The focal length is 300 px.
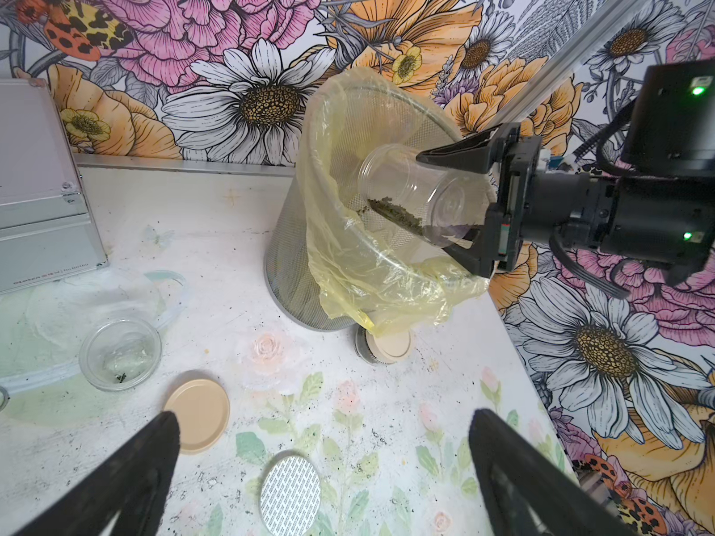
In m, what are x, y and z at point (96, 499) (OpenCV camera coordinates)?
(-0.055, 0.046, 0.059)

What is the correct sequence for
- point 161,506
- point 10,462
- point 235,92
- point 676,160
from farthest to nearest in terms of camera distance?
point 235,92 > point 10,462 > point 676,160 > point 161,506

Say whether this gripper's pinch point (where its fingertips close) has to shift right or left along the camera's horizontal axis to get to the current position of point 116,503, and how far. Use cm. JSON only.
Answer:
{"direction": "left", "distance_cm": 4.6}

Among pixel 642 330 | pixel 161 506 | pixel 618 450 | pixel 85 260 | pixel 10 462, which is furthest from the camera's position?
pixel 618 450

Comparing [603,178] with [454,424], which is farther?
[454,424]

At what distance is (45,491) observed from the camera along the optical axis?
0.286 meters

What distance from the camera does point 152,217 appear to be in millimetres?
453

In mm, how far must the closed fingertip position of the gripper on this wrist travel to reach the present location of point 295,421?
383

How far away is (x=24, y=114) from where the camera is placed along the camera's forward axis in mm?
279

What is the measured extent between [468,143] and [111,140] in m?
0.538

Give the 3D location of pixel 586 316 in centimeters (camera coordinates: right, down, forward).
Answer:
(47.9, 9.5, 69.0)

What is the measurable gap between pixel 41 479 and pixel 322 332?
1.200 feet

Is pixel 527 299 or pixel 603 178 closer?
pixel 603 178

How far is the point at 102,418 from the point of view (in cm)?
33.0

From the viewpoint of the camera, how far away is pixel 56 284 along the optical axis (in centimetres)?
35.7

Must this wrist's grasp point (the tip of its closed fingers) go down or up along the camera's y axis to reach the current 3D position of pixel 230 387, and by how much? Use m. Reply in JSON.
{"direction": "down", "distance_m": 0.109}

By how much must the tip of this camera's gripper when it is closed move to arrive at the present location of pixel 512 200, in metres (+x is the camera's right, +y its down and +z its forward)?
(0.140, -0.102, 0.174)

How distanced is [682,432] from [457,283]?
1.958 feet

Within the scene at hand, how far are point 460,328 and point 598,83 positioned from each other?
20.95 inches

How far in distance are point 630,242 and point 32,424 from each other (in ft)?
1.948

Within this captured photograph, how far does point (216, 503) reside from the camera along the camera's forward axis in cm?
35.3

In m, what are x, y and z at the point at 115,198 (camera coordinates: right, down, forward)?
(-0.384, -0.103, 0.437)

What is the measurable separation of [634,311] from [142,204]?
35.60 inches

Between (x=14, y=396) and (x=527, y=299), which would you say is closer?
(x=14, y=396)

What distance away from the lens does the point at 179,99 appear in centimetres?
44.2

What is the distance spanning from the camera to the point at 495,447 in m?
0.088

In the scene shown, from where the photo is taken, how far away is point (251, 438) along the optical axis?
1.306ft
